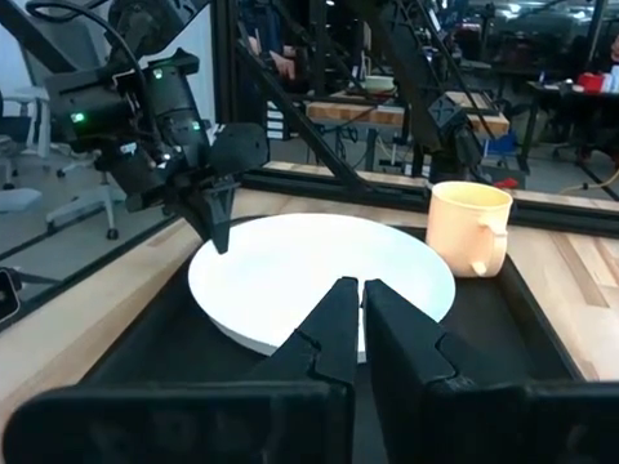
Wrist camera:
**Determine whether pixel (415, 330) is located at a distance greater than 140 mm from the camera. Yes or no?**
No

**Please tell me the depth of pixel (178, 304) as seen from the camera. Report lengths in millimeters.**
403 mm

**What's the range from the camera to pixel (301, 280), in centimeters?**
45.4 cm

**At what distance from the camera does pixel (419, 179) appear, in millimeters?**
757 mm

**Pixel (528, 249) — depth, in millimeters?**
542 mm

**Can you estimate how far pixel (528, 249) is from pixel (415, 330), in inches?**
21.2 in

